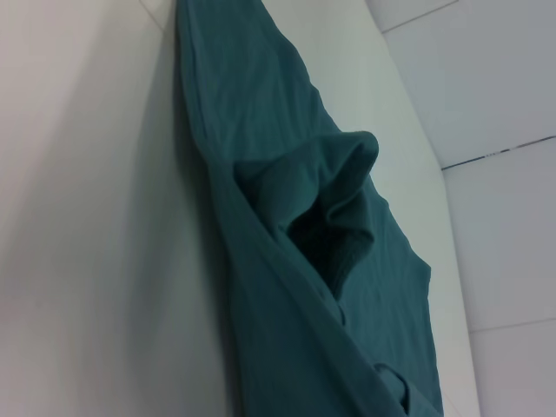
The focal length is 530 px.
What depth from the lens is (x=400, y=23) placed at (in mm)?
901

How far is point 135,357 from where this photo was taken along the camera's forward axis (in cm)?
21.9

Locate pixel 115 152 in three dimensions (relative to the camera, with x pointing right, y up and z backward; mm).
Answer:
(-71, 27, -241)

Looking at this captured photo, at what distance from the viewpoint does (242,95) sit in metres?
0.368

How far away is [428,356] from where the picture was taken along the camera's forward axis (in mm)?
630

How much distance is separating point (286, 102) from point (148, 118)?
0.617 ft

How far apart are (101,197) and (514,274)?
0.896 metres

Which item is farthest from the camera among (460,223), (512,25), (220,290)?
(460,223)

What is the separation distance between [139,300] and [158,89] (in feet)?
0.384

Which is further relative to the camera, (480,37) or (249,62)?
(480,37)

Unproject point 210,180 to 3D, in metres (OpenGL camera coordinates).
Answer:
(-0.036, 0.018, -0.303)

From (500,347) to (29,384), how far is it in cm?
88.4

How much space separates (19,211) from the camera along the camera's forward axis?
18.8cm

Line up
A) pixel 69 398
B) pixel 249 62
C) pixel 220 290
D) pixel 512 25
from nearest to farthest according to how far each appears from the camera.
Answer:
pixel 69 398
pixel 220 290
pixel 249 62
pixel 512 25

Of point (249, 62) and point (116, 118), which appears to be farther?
point (249, 62)

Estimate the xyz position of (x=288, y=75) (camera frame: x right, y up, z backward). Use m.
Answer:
(0.014, 0.117, -0.454)

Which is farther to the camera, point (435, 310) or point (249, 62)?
point (435, 310)

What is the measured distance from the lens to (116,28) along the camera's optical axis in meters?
0.265

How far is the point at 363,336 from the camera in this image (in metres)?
0.456

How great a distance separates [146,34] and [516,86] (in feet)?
2.826

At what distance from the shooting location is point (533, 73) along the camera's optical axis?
944mm

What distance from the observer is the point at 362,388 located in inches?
9.94

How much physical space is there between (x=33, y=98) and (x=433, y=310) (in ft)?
2.114
